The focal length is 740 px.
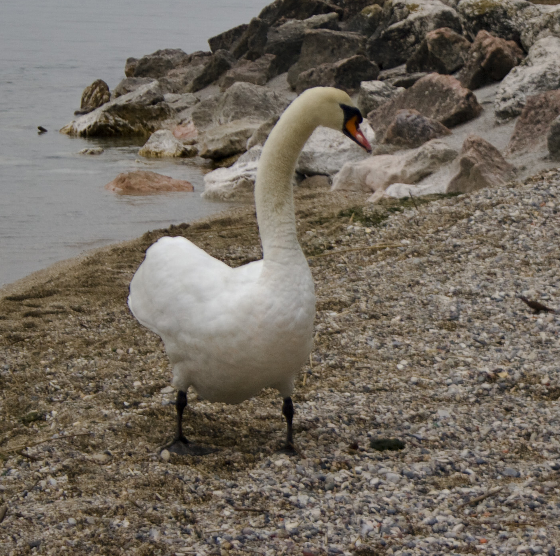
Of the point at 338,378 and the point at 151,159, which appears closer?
the point at 338,378

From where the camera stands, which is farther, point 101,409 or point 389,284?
point 389,284

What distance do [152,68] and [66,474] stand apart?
2933 cm

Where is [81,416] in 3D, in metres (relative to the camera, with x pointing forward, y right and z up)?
(4.96, -1.32, -0.93)

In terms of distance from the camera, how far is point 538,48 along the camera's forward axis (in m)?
14.2

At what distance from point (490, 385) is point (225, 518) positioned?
7.73 feet

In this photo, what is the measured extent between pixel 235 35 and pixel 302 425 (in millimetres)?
27570

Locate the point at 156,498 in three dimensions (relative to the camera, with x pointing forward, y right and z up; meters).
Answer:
(3.89, -0.65, -1.16)

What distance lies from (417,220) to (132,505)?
6049 mm

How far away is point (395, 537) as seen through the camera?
140 inches

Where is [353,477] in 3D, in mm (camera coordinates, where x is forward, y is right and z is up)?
(4118, 410, -1111)

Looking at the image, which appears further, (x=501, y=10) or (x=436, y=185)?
(x=501, y=10)

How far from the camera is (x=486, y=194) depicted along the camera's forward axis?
30.5 ft

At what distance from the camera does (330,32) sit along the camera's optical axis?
21789 mm

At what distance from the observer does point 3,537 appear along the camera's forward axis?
140 inches

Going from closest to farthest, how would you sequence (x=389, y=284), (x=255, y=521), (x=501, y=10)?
(x=255, y=521) < (x=389, y=284) < (x=501, y=10)

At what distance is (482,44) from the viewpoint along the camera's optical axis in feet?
53.3

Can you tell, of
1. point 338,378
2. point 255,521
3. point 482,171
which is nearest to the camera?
point 255,521

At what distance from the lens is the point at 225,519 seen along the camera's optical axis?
3713mm

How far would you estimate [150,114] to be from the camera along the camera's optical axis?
75.3 ft

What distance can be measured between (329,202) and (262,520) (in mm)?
8089

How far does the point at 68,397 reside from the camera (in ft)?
17.6

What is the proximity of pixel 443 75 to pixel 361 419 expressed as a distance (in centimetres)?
1185
